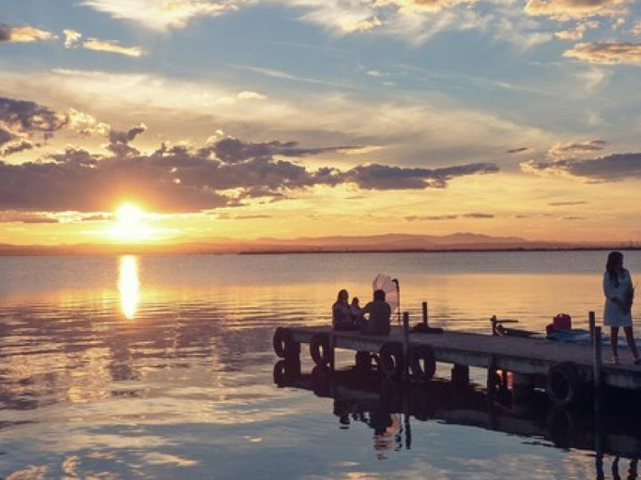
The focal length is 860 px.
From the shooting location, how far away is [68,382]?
92.3 ft

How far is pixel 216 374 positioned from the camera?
2995cm

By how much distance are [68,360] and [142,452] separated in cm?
1710

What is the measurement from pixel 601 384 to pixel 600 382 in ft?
0.25

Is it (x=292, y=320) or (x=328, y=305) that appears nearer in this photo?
(x=292, y=320)

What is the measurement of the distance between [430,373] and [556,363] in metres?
4.92

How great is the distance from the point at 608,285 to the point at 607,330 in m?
20.4

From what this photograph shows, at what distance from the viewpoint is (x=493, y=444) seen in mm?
18985

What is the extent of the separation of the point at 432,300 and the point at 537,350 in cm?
4533

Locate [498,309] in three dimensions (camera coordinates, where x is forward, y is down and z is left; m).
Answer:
(58.55, 4.76, -12.13)

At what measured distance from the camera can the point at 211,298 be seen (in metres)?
76.9

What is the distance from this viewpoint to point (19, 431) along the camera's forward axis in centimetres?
2050

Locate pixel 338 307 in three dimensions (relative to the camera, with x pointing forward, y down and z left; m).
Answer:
(31.14, 2.43, -0.64)

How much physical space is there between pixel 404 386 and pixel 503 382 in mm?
3060

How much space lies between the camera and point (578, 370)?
2126 cm

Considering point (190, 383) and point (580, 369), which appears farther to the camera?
point (190, 383)

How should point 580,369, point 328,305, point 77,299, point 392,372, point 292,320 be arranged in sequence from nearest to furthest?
point 580,369 < point 392,372 < point 292,320 < point 328,305 < point 77,299

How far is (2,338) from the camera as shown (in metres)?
42.7

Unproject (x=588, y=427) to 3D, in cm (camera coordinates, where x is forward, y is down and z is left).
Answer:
(2034, 445, -634)

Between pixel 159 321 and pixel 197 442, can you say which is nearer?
pixel 197 442

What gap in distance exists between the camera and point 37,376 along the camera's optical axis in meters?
29.8

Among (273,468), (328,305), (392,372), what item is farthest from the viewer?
(328,305)

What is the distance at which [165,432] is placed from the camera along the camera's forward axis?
20.1m
